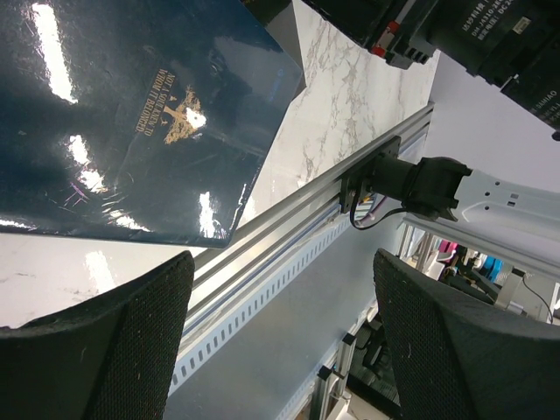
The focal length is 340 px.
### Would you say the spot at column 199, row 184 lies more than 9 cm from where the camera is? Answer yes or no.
Yes.

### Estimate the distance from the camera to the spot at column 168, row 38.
16.5 cm.

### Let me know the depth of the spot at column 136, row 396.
9.1 cm.

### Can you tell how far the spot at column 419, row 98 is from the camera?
65.3 cm.

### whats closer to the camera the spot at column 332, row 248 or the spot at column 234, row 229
The spot at column 234, row 229.

